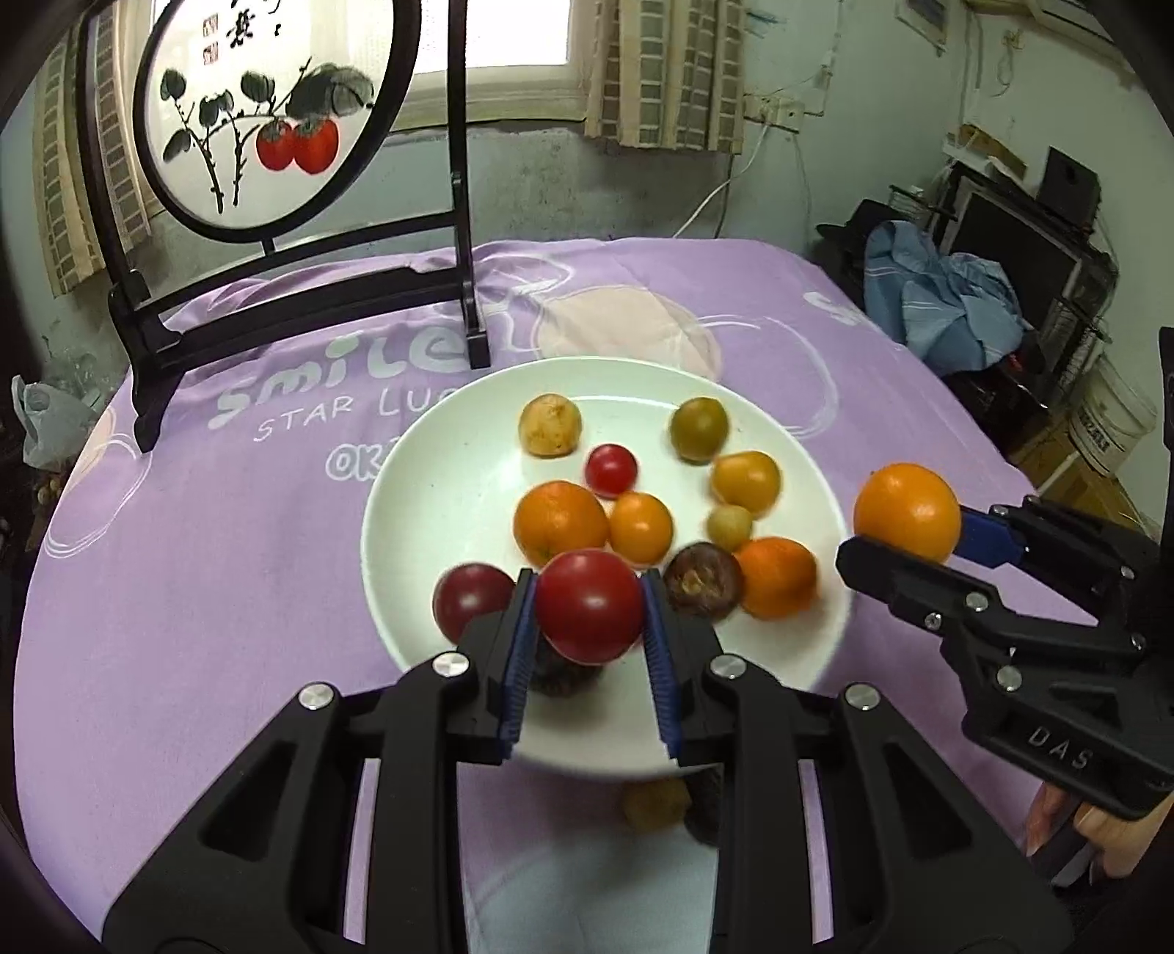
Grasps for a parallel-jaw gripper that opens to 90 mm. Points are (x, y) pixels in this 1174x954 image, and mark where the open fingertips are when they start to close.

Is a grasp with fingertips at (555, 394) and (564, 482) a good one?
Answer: Yes

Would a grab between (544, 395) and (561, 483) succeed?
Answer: Yes

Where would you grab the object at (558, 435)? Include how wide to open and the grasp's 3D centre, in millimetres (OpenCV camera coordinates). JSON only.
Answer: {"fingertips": [[486, 429], [614, 444]], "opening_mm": 79, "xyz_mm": [-22, -18, 272]}

